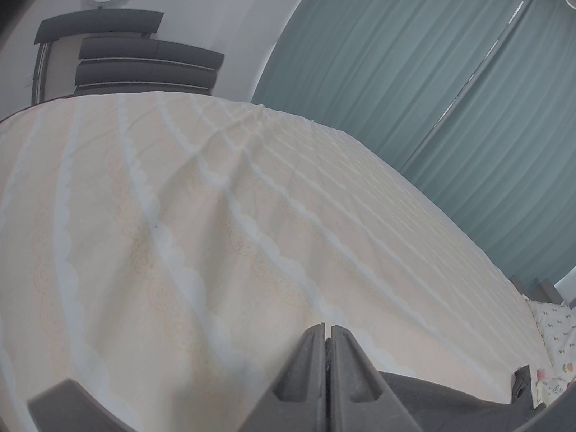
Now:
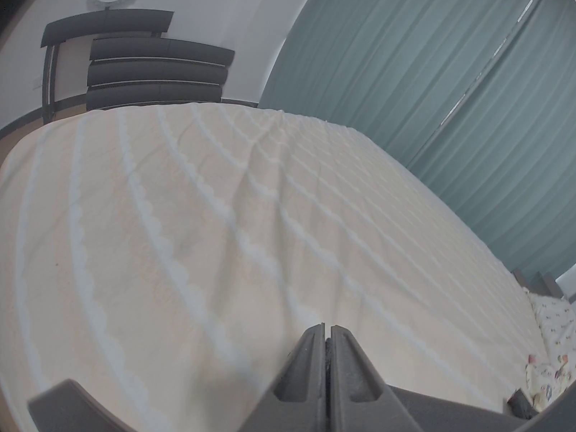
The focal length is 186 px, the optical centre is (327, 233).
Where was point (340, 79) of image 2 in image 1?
[330, 84]
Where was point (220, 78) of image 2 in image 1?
[208, 82]
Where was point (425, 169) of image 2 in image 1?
[418, 174]
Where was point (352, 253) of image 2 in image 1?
[330, 263]
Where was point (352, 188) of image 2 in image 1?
[336, 184]
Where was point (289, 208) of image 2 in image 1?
[244, 201]
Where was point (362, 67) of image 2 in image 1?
[353, 71]
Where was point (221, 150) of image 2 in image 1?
[176, 135]
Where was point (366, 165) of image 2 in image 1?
[355, 164]
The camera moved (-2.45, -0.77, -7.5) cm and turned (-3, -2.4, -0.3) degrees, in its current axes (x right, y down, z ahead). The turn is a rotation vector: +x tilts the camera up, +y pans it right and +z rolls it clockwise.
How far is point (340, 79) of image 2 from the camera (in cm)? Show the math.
Match in image 1: (330, 84)
Lens distortion: too large to triangulate
Depth by eye: about 139.7 cm
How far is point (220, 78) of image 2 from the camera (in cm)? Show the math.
Match in image 1: (208, 82)
Lens distortion: too large to triangulate
Depth by eye: about 125.0 cm
